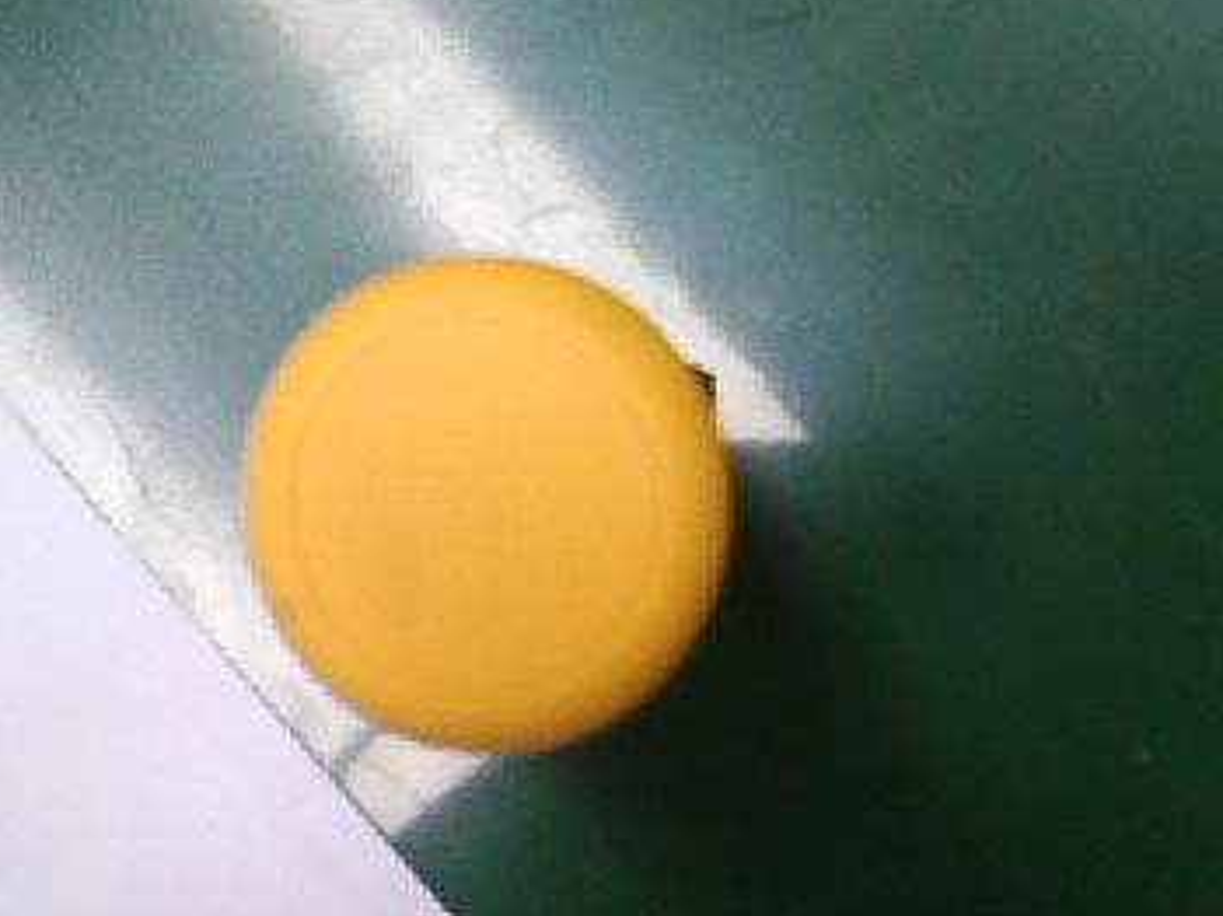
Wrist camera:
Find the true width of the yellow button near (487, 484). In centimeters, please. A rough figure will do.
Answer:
Just about 3 cm.
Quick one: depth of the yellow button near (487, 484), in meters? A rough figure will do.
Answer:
About 0.12 m.
